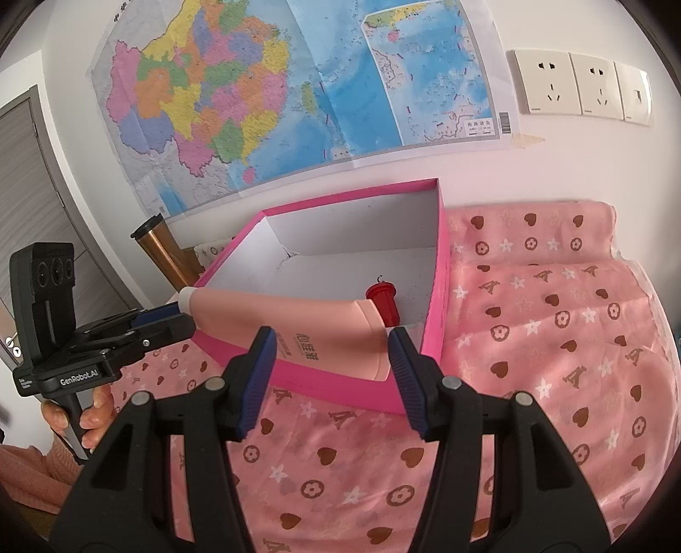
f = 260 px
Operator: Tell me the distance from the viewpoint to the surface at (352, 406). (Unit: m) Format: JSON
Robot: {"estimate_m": 0.225}
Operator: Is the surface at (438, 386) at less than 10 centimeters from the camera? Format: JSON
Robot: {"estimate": true}
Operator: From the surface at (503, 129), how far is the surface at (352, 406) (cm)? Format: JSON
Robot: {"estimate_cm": 35.9}
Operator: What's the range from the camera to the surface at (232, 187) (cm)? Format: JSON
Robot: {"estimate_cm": 46.8}
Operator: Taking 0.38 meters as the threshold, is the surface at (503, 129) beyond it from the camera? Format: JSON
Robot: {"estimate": false}
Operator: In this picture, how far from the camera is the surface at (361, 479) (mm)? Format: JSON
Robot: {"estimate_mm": 163}
